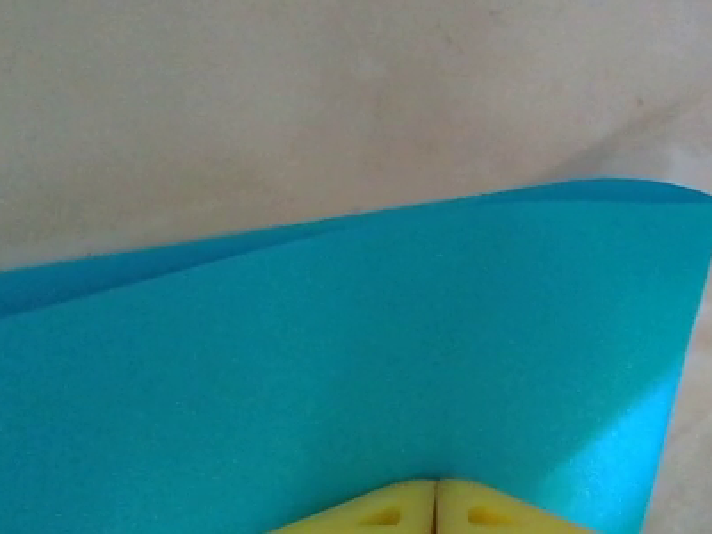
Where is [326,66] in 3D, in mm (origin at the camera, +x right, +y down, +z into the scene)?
(-2, -18, 62)

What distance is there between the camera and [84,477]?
0.233 feet

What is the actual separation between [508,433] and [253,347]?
0.126 ft

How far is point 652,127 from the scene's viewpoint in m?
0.079

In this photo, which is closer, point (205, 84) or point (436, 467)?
point (205, 84)

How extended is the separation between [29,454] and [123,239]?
0.90 inches

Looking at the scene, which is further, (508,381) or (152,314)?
(508,381)

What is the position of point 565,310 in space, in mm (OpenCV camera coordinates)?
(26, 5, 84)

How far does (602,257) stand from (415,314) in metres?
0.025

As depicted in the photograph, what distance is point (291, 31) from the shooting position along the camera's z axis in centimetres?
6.0

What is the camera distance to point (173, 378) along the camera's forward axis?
0.227 feet

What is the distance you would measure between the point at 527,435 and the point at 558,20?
0.053 m

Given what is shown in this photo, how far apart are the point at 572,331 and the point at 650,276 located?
0.042ft

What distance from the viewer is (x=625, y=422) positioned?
0.099 metres

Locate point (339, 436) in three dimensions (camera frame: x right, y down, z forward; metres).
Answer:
(-0.002, 0.019, 0.080)

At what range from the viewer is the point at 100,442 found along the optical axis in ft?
0.229

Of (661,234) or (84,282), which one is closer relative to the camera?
(84,282)

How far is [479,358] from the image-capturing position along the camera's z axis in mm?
82

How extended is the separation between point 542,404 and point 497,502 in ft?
0.051

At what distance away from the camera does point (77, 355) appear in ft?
0.214

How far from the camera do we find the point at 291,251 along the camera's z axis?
68 mm
